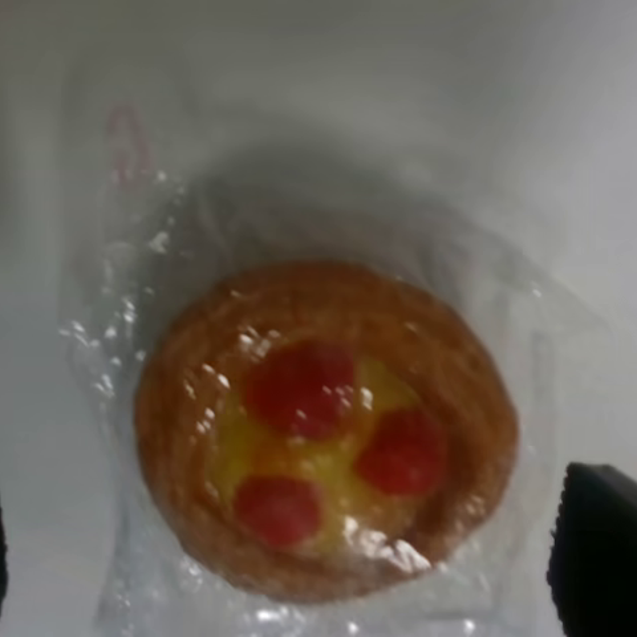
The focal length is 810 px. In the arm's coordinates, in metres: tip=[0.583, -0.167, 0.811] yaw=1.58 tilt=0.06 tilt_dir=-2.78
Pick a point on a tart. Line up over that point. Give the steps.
Tart: at (324, 430)
Spot straight below the gripper: (283, 442)
Gap right in the image: about 0.007 m
Gap up in the image: about 0.002 m
Image right, in the arm's axes = (cos(yaw), sin(yaw)) = (cos(1.58), sin(1.58)) = (-0.009, 1.000)
Image up, in the arm's axes = (-sin(yaw), cos(yaw)) = (-1.000, -0.009)
Move = gap right * image right + gap up * image up = 0.007 * (-0.009, 1.000) + 0.002 * (-1.000, -0.009) = (-0.002, 0.007) m
Goal = tip + move = (0.583, -0.167) + (-0.002, 0.007) = (0.581, -0.160) m
Length of the move = sqrt((-0.002)^2 + 0.007^2) = 0.007 m
Lined up before moving (within 0.02 m)? 0.007 < 0.02, so yes
